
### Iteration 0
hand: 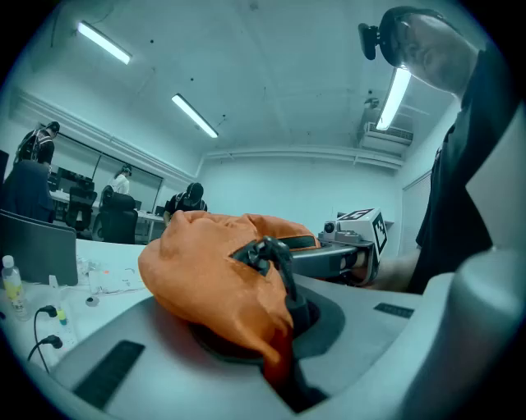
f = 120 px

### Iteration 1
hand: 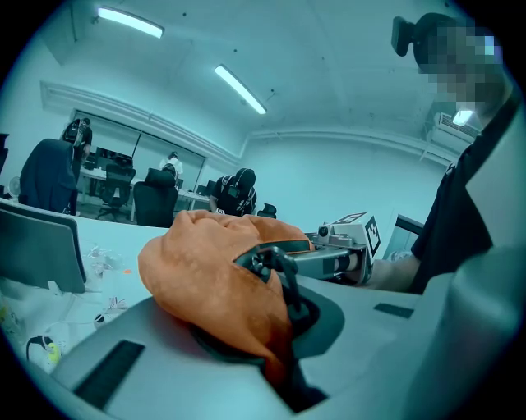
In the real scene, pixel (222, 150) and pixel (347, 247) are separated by 3.36m, point to point.
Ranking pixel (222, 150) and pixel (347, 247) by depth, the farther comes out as pixel (222, 150).
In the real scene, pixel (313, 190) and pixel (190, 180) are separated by 3.05m, point to point.
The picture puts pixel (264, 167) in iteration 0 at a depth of 2.80m.
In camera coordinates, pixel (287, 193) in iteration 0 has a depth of 2.49m.
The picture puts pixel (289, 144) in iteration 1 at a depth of 2.61m.
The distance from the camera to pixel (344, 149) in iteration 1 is 1.96m.
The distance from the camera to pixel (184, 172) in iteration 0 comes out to 2.90m.
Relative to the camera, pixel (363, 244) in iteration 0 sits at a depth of 0.13m.
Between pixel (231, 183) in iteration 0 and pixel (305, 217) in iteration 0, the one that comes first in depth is pixel (305, 217) in iteration 0.
